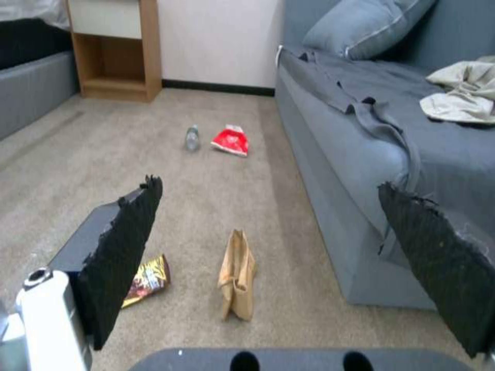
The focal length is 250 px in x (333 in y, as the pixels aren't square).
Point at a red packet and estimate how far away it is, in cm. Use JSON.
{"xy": [231, 139], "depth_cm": 112.0}
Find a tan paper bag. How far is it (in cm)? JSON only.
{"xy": [241, 289], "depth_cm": 51.0}
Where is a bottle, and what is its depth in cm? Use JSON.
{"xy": [193, 134], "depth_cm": 108.6}
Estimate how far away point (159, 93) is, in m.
1.713
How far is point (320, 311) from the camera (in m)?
0.566
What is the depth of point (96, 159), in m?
0.980
